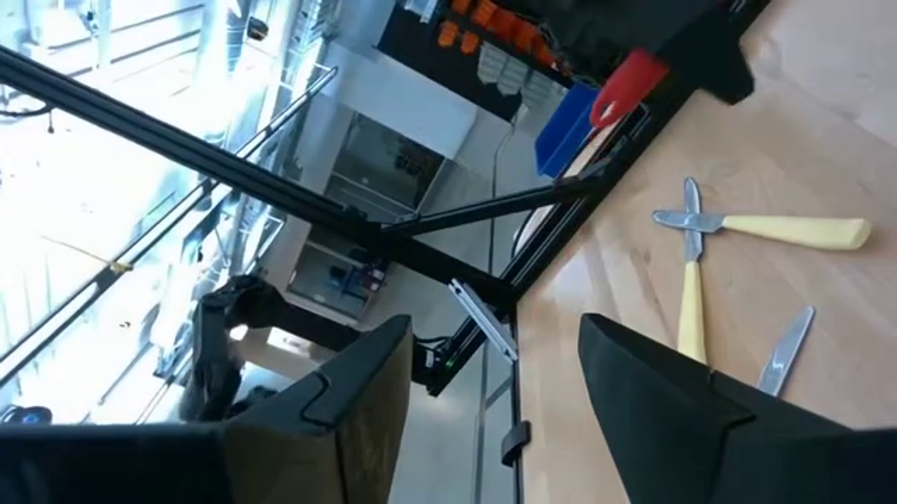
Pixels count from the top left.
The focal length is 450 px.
**For alignment with the pale yellow handle at pixel (x=820, y=233), would you move the gripper left or right?**
Right

**Lateral shift needed to align the end effector with the yellow-handled knife at pixel (x=693, y=301)? I need it in mm. Roughly is fine.**
Right by 187 millimetres

**What is the remaining forward travel for the fingers to reach the yellow-handled knife at pixel (x=693, y=301)? I need it in mm. Roughly is fine.**
About 235 millimetres

**How far should I advance the hand so its fingertips are level with the pale yellow handle at pixel (x=820, y=233)? I need it in mm. Roughly is fine.**
About 183 millimetres

